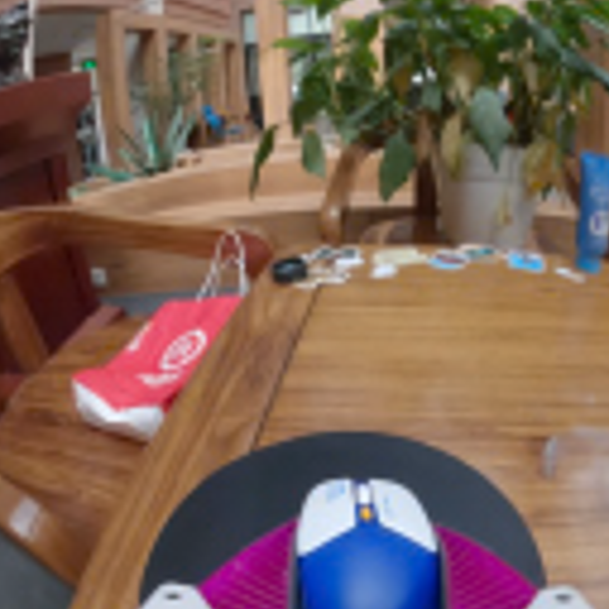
Looking at this photo, what's the depth of the point at (318, 256)? I need it in millimeters. No need to be exact. Tell me briefly. -> Close to 548 mm.
Which lies at a shorter distance from the camera: the point at (208, 534) or the point at (405, 242)? Answer in a sentence. -> The point at (208, 534) sits closer.
what depth is the point at (280, 285) at
I need it in millimeters. No need to be exact. Answer in a sentence. -> The depth is 488 mm.
I want to know how far the point at (323, 438) is from the camera. I need it in millimeters. No need to be exact. Answer in a sentence. -> I'd say 266 mm.
Assess if the point at (232, 93) is at a larger distance from the camera than the point at (208, 381). True or false? -> True.
